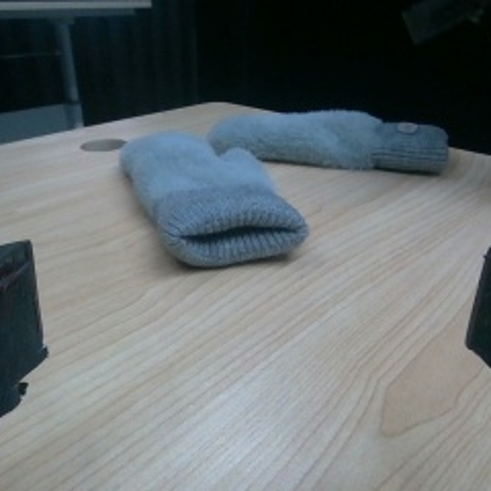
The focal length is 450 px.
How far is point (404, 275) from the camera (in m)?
0.25
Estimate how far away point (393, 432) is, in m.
0.16
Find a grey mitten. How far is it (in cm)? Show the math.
Position in the image: (328, 138)
Edge pixels: (211, 132), (446, 145)
Size in the image = sqrt((446 - 211)^2 + (145 - 132)^2) = 235 px
Physical size: about 20.9 cm
Depth = focal length * physical size / size in the image = 450 * 20.9 / 235 = 40.0 cm
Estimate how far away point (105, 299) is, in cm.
23.0
